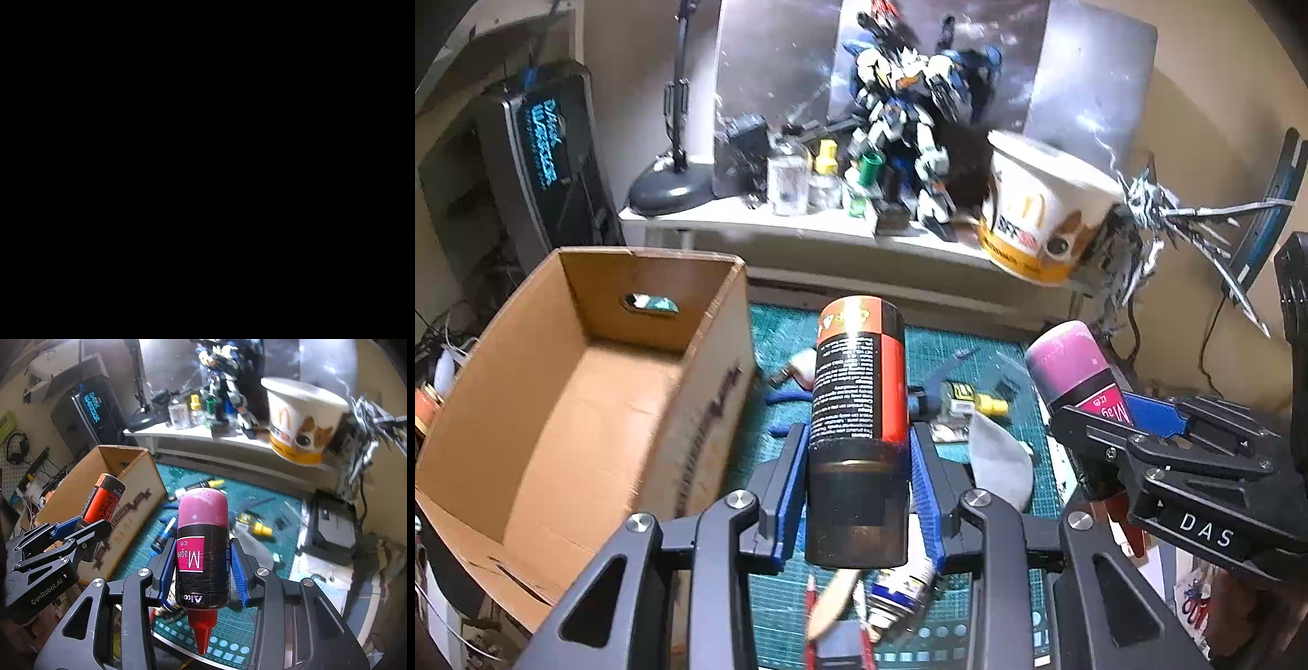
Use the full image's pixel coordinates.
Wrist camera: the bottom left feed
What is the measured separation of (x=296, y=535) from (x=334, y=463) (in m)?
0.194

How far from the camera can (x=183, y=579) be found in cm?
9.5

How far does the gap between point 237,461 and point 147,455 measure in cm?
26.3

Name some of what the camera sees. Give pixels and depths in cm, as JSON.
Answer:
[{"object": "box", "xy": [132, 481], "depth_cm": 32.5}, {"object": "magenta bottle", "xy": [202, 543], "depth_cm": 9.9}, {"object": "yellow-capped bottle", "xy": [254, 526], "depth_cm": 31.7}]

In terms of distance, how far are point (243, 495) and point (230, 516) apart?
106 mm

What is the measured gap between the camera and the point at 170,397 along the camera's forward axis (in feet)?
1.181

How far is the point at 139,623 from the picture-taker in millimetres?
44

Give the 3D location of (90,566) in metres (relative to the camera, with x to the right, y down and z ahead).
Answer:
(-0.241, 0.136, 0.253)

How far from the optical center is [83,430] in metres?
0.436

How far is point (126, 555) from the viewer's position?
0.348 m

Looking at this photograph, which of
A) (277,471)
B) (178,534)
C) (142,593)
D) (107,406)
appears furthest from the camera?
(107,406)

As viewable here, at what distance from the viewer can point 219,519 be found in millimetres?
110

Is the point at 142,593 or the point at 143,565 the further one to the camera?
the point at 143,565

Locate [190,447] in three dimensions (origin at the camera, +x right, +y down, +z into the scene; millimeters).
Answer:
(-40, -187, 514)

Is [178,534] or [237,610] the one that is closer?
[178,534]

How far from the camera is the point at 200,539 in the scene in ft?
0.329

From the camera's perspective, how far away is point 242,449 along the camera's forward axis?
431 millimetres

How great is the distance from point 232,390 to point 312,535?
1.162 feet
